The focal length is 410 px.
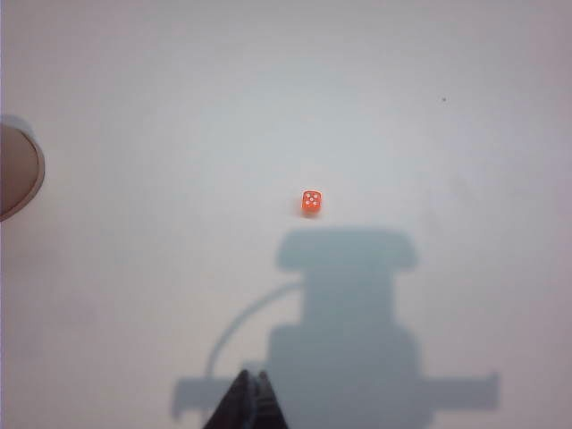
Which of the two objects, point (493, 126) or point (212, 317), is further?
point (493, 126)

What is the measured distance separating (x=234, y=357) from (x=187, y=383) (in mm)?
33

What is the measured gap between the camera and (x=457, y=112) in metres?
0.29

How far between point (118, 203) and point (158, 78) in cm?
10.0

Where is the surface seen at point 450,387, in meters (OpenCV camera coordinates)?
(0.097, 0.106, 0.248)

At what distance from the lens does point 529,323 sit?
0.843 ft

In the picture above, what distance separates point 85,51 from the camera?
1.032ft

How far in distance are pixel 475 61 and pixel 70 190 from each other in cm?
30.9

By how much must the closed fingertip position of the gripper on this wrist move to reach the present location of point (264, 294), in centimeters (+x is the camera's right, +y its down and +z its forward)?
(-0.9, 1.6, 16.9)

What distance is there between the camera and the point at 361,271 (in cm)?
26.7

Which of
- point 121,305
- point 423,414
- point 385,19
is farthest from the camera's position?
point 385,19

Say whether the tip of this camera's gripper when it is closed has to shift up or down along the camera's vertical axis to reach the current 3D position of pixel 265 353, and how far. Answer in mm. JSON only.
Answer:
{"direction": "down", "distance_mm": 51}

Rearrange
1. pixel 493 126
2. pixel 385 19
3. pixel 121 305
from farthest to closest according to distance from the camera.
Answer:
pixel 385 19 > pixel 493 126 > pixel 121 305

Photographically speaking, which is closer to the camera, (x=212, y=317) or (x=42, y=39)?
(x=212, y=317)

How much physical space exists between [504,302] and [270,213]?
6.37 inches

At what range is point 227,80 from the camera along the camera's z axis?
0.30 metres

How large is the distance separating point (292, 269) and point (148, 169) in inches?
4.90

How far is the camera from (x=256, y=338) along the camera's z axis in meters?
0.26

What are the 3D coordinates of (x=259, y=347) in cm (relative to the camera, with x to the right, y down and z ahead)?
(-2.0, 8.5, 25.7)

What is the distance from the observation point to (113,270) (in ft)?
0.89

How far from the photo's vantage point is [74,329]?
26.2 centimetres

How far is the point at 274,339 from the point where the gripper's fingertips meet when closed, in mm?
168

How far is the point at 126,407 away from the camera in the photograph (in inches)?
9.83

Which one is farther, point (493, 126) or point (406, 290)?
point (493, 126)

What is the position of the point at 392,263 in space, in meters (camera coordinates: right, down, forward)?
(0.067, 0.033, 0.268)

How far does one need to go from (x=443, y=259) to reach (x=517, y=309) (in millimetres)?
53

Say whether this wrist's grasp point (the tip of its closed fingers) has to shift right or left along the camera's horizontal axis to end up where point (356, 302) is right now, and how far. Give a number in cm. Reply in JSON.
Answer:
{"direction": "right", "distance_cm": 5.1}
